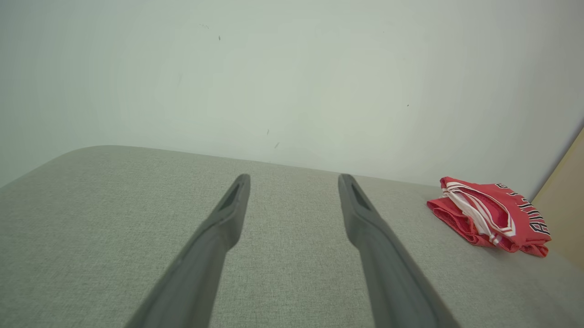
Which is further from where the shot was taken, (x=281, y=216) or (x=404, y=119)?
(x=404, y=119)

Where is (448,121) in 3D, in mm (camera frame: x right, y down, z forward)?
(487, -164, 690)

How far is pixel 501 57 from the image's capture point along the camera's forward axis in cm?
63.0

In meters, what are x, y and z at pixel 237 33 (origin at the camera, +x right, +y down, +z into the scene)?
(-0.127, -0.318, 0.495)

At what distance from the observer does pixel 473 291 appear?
0.291 metres

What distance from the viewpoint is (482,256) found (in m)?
0.361

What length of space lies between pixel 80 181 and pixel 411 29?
30.10 inches

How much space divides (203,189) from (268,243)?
14.5 cm

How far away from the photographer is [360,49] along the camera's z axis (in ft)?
1.839

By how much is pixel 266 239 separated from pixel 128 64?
0.506m

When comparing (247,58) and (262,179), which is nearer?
(262,179)

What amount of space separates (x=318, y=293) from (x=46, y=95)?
696 mm

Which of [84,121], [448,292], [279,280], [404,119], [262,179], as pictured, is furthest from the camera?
[404,119]

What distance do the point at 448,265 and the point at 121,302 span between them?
1.325ft

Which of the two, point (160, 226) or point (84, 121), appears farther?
point (84, 121)

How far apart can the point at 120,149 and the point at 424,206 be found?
24.73 inches

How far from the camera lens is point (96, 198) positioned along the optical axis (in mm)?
290

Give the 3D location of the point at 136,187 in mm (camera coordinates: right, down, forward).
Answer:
(-235, 21, 327)

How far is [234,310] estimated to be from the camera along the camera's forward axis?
0.678 ft

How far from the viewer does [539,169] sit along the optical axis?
84.7 cm

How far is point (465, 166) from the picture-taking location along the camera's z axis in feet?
2.543

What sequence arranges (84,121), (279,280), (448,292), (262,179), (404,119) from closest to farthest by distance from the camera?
(279,280) → (448,292) → (262,179) → (84,121) → (404,119)

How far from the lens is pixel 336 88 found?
1.944ft
